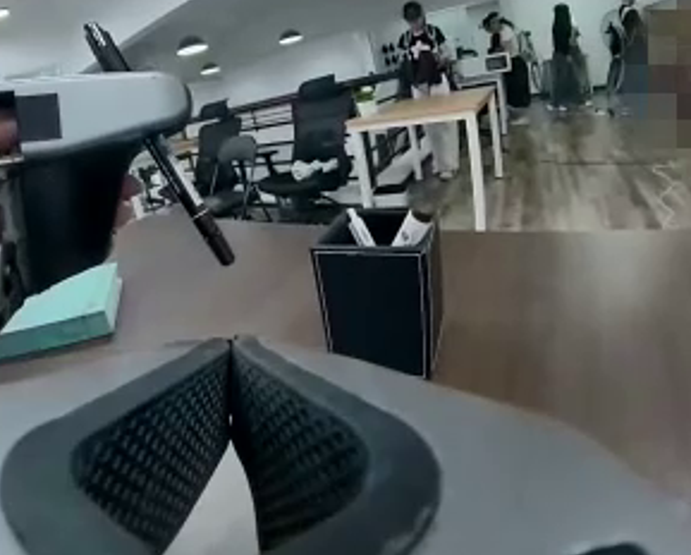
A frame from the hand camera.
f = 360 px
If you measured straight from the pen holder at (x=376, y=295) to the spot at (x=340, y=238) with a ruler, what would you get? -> 7.7 centimetres
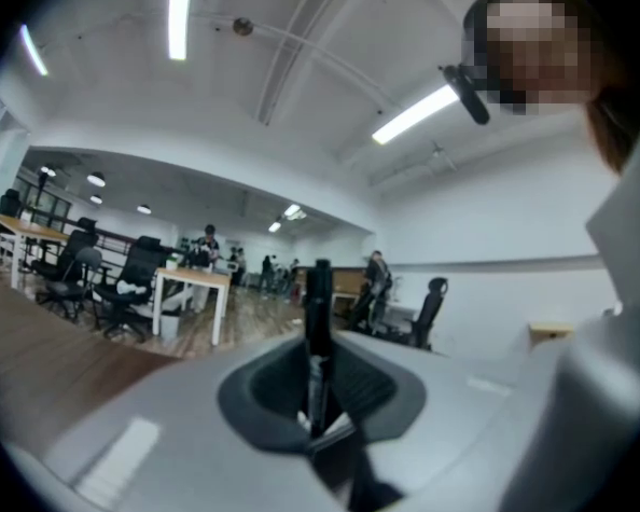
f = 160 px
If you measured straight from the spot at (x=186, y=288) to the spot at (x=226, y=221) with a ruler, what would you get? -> 376.3 centimetres
